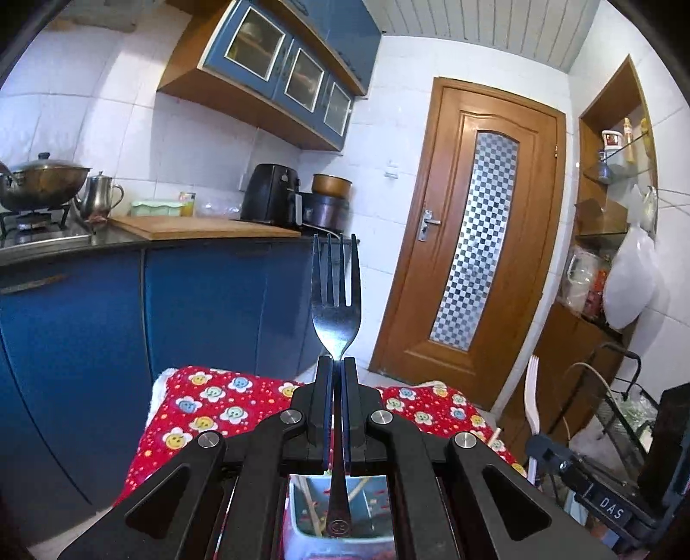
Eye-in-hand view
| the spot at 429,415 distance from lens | 441 millimeters. |
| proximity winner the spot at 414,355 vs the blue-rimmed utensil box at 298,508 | The blue-rimmed utensil box at 298,508. |
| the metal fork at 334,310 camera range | 131 millimeters. |
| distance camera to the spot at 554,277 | 1125 millimeters. |
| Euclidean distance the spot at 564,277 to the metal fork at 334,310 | 1427 millimeters. |
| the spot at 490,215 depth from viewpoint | 1255 millimeters. |
